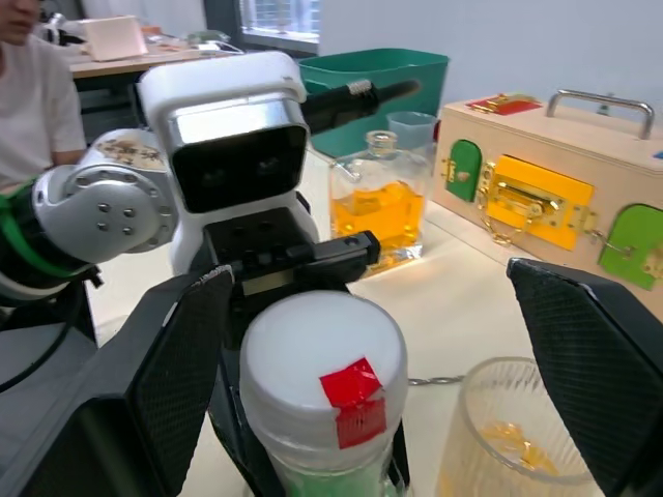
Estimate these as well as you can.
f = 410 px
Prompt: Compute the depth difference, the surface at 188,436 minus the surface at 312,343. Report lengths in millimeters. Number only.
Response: -30

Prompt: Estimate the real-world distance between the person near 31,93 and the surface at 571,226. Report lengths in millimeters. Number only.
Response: 1170

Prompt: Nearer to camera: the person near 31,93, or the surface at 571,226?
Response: surface at 571,226

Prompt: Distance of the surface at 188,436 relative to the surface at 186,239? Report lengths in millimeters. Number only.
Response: 103

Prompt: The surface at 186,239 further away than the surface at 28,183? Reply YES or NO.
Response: NO

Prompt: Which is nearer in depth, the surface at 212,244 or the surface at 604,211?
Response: surface at 212,244

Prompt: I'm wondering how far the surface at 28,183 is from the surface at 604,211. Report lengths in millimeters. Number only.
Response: 435

